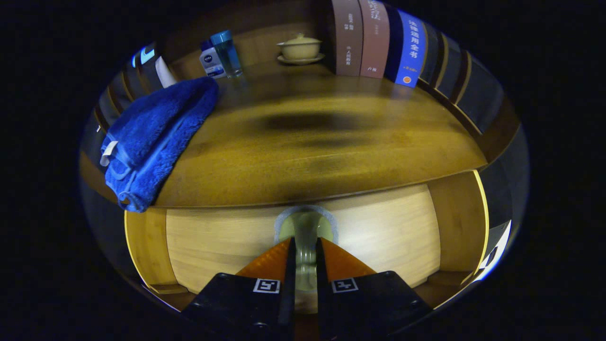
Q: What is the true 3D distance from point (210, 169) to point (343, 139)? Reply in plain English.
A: I'd say 0.109 m.
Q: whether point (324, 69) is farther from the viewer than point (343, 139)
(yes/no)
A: Yes.
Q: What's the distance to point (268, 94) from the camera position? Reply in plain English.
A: About 0.155 m.
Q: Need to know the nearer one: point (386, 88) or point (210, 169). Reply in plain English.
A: Point (210, 169) is in front.
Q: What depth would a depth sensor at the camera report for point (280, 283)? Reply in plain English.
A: The depth is 0.061 m.
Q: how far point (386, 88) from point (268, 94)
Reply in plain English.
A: About 0.154 m.
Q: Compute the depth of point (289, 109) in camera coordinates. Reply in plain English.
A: About 0.136 m from the camera.
